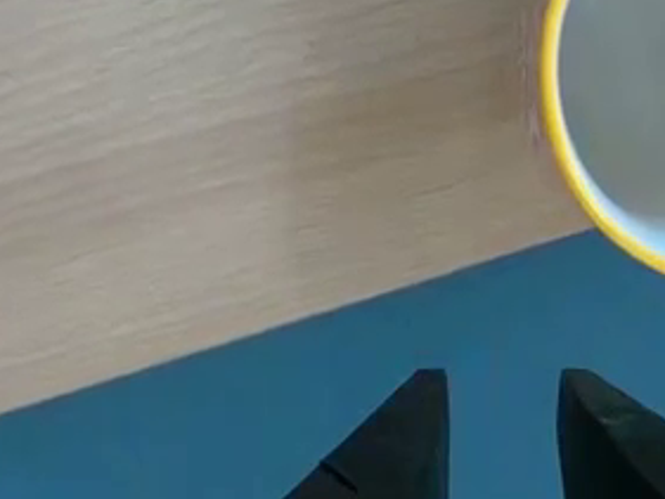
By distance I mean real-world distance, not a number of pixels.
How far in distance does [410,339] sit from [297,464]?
7.0cm

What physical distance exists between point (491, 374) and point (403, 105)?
121 mm

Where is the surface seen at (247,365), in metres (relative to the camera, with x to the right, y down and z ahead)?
(-0.032, 0.046, 0.308)

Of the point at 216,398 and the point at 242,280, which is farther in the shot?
the point at 216,398

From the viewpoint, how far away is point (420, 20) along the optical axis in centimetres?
23.5

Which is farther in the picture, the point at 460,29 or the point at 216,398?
the point at 216,398

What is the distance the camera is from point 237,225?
0.251 metres

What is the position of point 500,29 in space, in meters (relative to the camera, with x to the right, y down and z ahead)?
(0.052, -0.068, 0.233)

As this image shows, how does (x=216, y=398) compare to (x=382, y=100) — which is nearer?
(x=382, y=100)

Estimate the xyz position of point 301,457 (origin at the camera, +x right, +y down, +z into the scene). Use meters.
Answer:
(-0.011, 0.085, 0.314)

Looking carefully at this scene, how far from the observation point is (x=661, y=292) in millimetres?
291

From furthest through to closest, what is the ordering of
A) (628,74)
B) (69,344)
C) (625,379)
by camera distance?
(625,379) > (69,344) > (628,74)

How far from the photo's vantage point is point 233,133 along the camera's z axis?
0.245 meters

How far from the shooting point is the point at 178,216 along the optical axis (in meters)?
0.251

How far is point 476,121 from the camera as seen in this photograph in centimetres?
23.9

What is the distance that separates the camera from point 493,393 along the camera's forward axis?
0.996ft

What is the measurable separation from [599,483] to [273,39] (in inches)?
7.31

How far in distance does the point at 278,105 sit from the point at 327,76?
18 mm

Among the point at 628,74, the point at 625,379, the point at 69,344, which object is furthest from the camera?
the point at 625,379

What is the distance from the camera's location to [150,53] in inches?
9.52

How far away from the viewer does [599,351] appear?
29.7cm

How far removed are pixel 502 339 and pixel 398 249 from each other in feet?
0.250

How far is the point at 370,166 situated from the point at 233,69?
0.165ft
